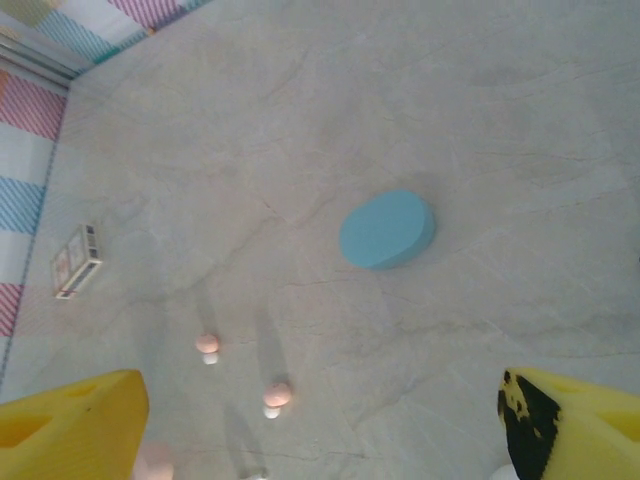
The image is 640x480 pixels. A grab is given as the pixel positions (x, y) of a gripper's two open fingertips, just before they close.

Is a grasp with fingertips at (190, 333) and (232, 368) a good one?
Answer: Yes

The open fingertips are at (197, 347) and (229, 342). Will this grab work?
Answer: Yes

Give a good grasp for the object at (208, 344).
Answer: [[190, 351], [237, 345]]

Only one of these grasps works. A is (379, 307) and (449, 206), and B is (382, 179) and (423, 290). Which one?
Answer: B

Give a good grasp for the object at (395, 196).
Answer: [[385, 190], [401, 284]]

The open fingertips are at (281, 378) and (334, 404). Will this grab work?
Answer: No

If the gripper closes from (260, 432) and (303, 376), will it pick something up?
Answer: Yes

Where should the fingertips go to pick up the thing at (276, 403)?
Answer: [[263, 376], [291, 421]]

